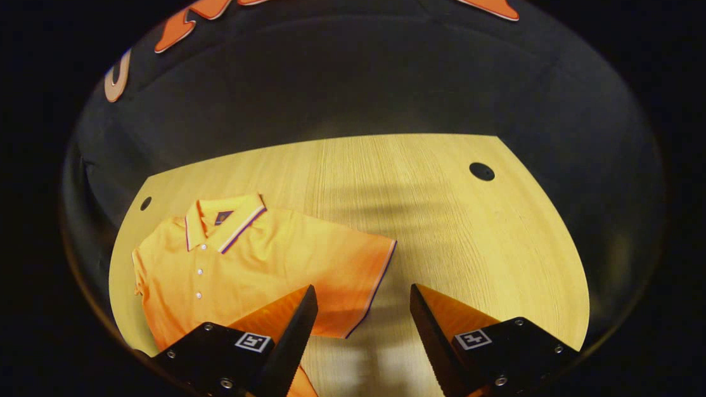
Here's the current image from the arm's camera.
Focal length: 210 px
Range to the spot at (379, 91)? about 317 mm
Find out if the spot at (226, 107) is farther than 200 mm from the camera
(yes/no) yes
How long would a straight line from the spot at (376, 131) to the spot at (379, 91) be? about 105 mm
